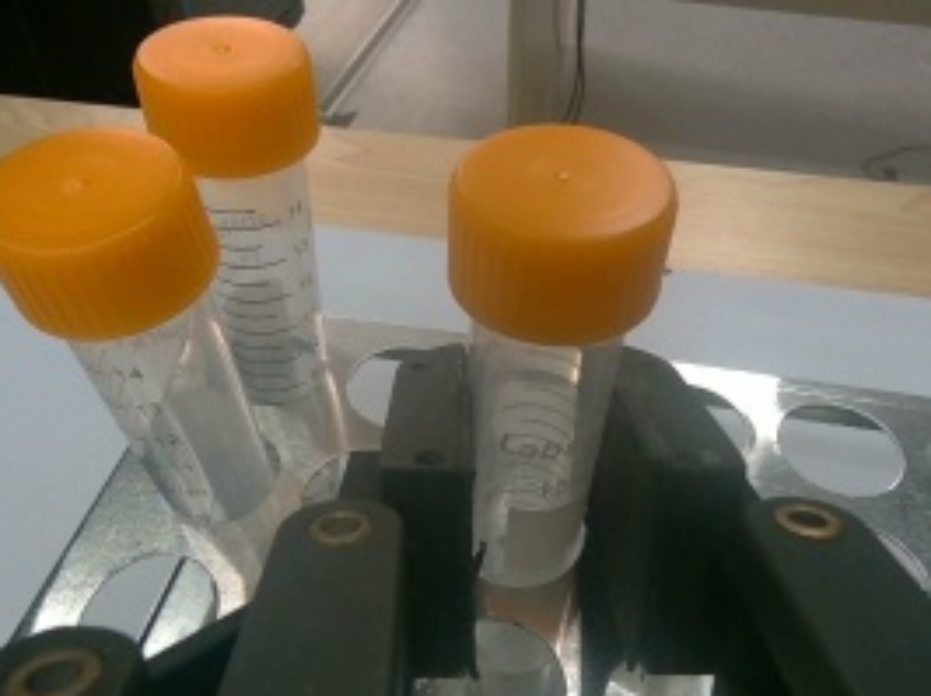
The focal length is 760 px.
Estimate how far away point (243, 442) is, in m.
0.089
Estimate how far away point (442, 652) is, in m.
0.081
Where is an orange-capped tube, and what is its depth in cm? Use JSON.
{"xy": [561, 190], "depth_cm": 5.9}
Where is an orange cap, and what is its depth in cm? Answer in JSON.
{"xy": [92, 232], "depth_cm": 6.9}
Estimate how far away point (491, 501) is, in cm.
8.4
